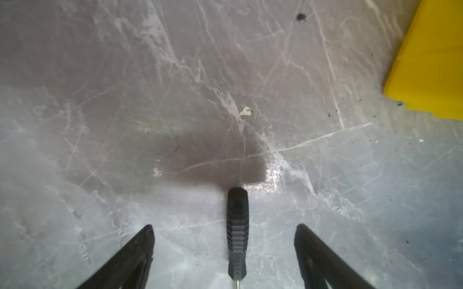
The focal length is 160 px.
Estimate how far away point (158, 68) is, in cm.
9.8
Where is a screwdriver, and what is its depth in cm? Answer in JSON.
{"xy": [237, 202], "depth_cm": 11.2}
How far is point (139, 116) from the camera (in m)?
0.105
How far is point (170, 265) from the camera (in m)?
0.139
